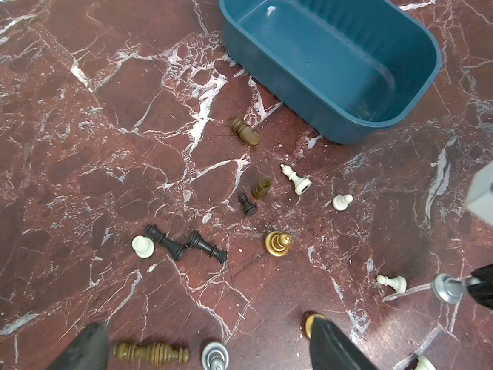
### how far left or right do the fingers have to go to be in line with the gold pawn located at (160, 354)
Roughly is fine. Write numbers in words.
left: four centimetres

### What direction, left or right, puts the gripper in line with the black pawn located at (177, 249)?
left

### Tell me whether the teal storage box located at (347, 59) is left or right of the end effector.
right

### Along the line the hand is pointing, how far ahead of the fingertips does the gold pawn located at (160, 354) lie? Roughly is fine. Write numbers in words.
nine centimetres

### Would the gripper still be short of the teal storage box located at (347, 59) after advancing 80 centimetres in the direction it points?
nope

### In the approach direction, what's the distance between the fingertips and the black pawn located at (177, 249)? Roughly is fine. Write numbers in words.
sixteen centimetres

